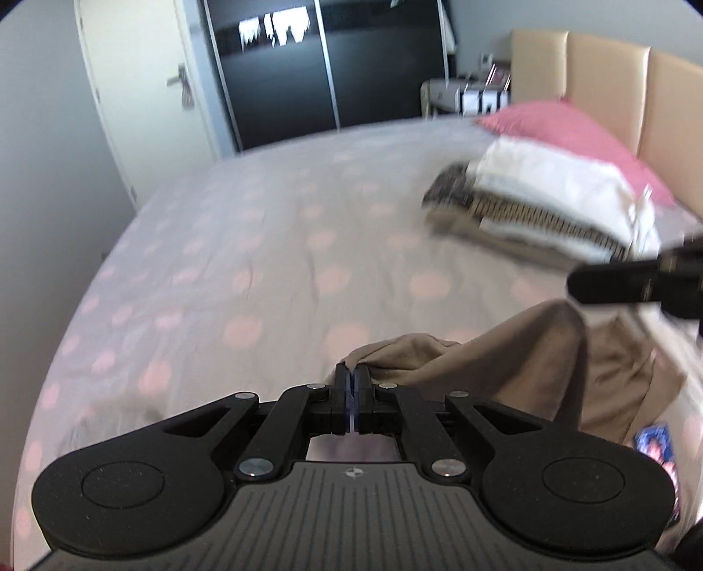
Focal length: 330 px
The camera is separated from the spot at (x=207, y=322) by 55.9 cm.
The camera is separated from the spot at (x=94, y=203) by 166.4 cm.
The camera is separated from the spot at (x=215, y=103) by 190.4 cm.
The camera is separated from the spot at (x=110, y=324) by 60.2 cm.
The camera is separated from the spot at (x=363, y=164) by 105.2 cm.
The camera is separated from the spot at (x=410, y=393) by 10.0 cm.
